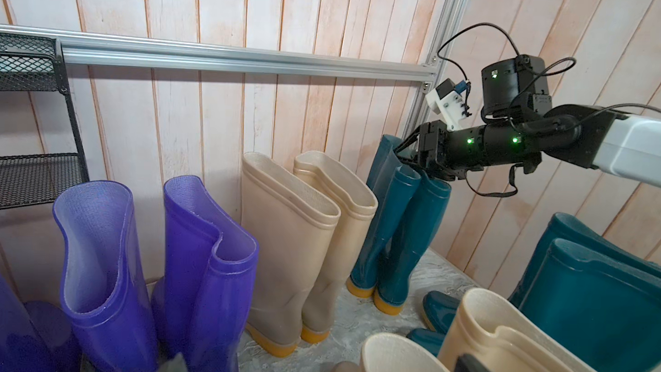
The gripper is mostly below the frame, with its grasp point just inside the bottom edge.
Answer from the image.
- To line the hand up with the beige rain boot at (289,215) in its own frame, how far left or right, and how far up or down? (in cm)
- 3.6 cm left, 10.0 cm down.
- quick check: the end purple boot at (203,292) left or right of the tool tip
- Left.
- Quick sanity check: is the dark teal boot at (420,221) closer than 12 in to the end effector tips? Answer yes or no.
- No.
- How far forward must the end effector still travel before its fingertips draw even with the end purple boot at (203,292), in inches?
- ~5.8 in.
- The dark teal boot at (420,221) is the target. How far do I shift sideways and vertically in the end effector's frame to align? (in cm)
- 15.4 cm right, 15.8 cm down.
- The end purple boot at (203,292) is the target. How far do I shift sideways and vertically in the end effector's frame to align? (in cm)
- 10.4 cm left, 11.1 cm down.
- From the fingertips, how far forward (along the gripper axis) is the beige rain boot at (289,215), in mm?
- ~256 mm.
